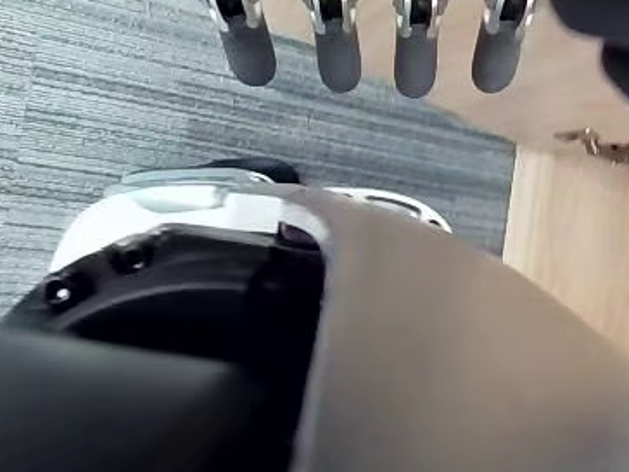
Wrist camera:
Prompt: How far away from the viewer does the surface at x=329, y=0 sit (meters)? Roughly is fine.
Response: About 0.14 m.

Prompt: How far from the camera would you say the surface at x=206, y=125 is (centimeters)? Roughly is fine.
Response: About 63 cm.

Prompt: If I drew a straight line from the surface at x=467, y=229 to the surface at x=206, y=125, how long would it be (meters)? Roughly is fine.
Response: About 0.37 m.

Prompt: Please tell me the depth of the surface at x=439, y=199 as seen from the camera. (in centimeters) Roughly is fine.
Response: About 70 cm.

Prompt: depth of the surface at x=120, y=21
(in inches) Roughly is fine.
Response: About 24 in.

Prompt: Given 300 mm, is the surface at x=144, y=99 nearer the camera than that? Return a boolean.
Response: False

